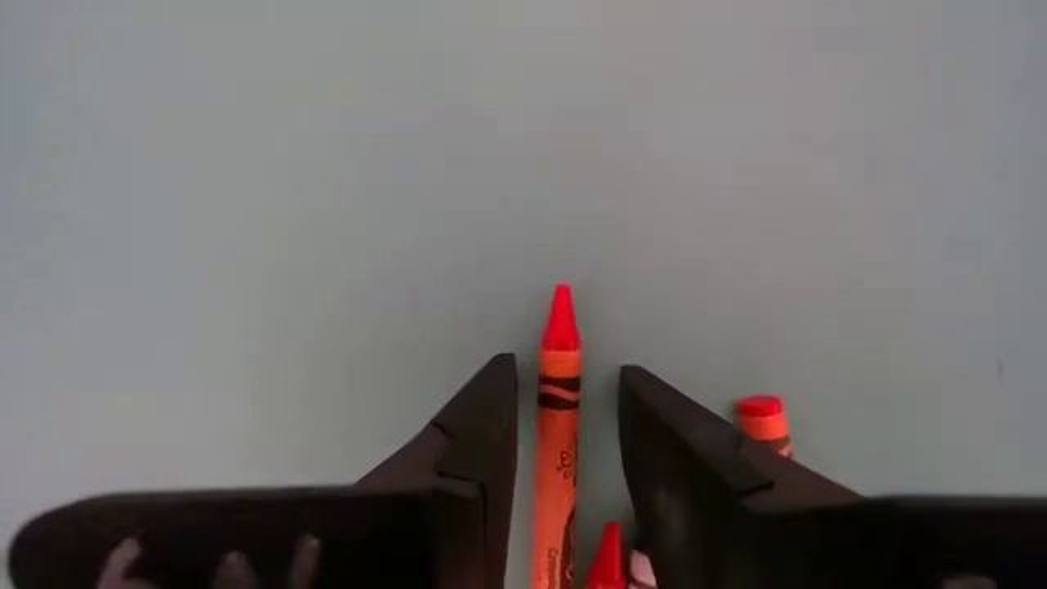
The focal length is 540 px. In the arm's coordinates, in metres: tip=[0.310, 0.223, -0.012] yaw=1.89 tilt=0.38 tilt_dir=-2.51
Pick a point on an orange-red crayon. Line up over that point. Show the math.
Orange-red crayon: pixel (558, 429)
Spot straight below the gripper: (582, 388)
Gap right in the picture ≈ -0.004 m
Gap up in the picture ≈ -0.006 m
Picture right, in the arm's axes = (cos(yaw), sin(yaw)) = (cos(1.89), sin(1.89)) = (-0.314, 0.949)
Picture up, in the arm's axes = (-sin(yaw), cos(yaw)) = (-0.949, -0.314)
Move = gap right * picture right + gap up * picture up = -0.004 * (-0.314, 0.949) + (-0.006) * (-0.949, -0.314) = (0.007, -0.002) m
New position = tip + move = (0.310, 0.223) + (0.007, -0.002) = (0.317, 0.221) m
Distance to move = sqrt(0.007^2 + (-0.002)^2) = 0.007 m
Lined up to begin with (within 0.02 m)? 0.007 < 0.02, so yes
